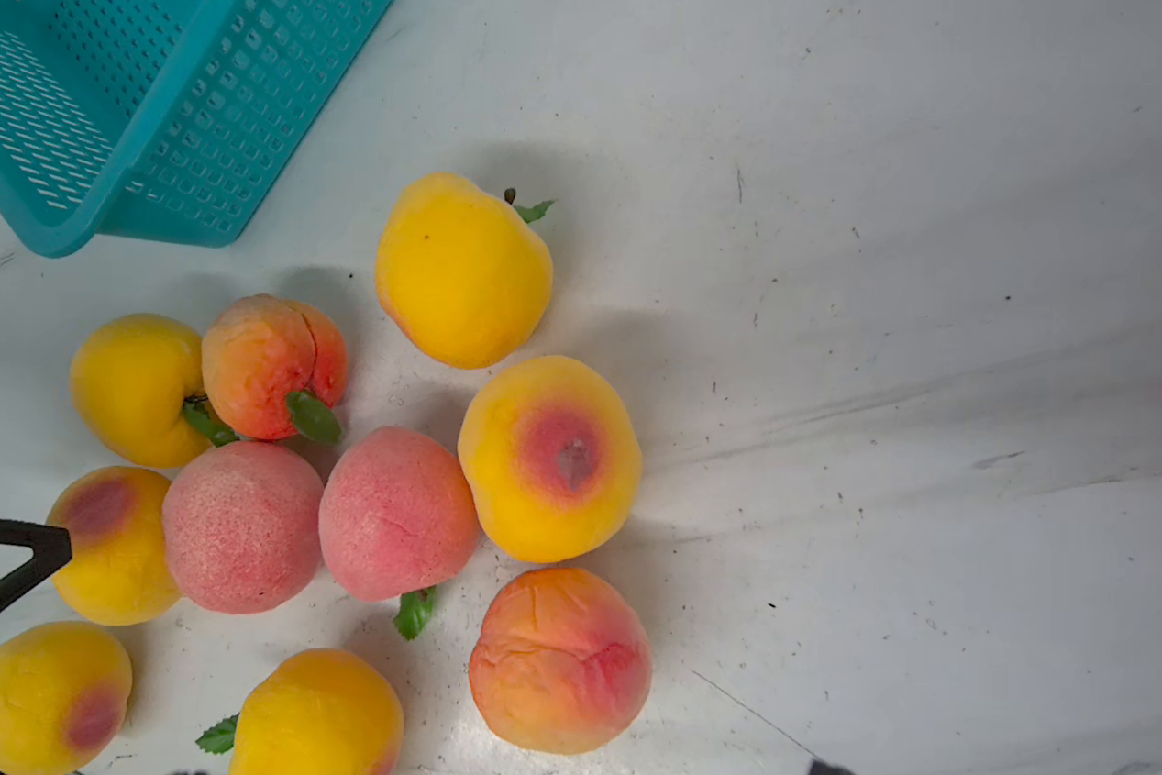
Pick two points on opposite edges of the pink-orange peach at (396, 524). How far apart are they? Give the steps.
Real span ≈ 6.6 cm
Edges: (369, 435), (417, 590)
Apparent span = √((417 - 369)² + (590 - 435)²) = 162 px
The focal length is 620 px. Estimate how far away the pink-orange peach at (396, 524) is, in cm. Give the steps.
Distance from the camera = focal length · real span / apparent span = 620 · 6.6 / 162 = 25.3 cm
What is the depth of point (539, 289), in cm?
26.4
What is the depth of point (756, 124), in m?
0.274
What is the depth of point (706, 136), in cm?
28.1
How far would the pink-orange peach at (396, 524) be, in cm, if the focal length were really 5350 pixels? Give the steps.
Distance from the camera = focal length · real span / apparent span = 5350 · 6.6 / 162 = 218.0 cm
